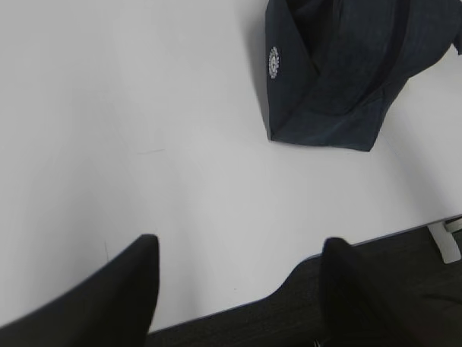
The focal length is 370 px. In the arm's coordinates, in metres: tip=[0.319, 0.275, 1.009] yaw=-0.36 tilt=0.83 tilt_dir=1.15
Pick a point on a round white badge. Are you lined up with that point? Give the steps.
Round white badge: pixel (273, 60)
Where the gripper would land if lowered vertically: (218, 314)
Gap right in the picture ≈ 0.054 m
Gap up in the picture ≈ 0.261 m
Picture right, in the arm's axes = (cos(yaw), sin(yaw)) = (cos(-0.36), sin(-0.36)) = (0.936, -0.352)
Picture up, in the arm's axes = (-sin(yaw), cos(yaw)) = (0.352, 0.936)
Move = gap right · picture right + gap up · picture up = 0.054 · (0.936, -0.352) + 0.261 · (0.352, 0.936) = (0.142, 0.225) m
New position = tip + move = (0.319, 0.275) + (0.142, 0.225) = (0.461, 0.500) m
Length of the move = √(0.142² + 0.225²) = 0.266 m
Lined up (within 0.02 m)? 0.266 ≥ 0.02, so no
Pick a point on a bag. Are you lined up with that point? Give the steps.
Bag: pixel (346, 45)
Where the gripper would land if lowered vertically: (218, 314)
Gap right in the picture ≈ 0.094 m
Gap up in the picture ≈ 0.194 m
Picture right, in the arm's axes = (cos(yaw), sin(yaw)) = (cos(-0.36), sin(-0.36)) = (0.936, -0.352)
Picture up, in the arm's axes = (-sin(yaw), cos(yaw)) = (0.352, 0.936)
Move = gap right · picture right + gap up · picture up = 0.094 · (0.936, -0.352) + 0.194 · (0.352, 0.936) = (0.156, 0.148) m
New position = tip + move = (0.319, 0.275) + (0.156, 0.148) = (0.475, 0.423) m
Length of the move = √(0.156² + 0.148²) = 0.215 m
Lined up (within 0.02 m)? 0.215 ≥ 0.02, so no
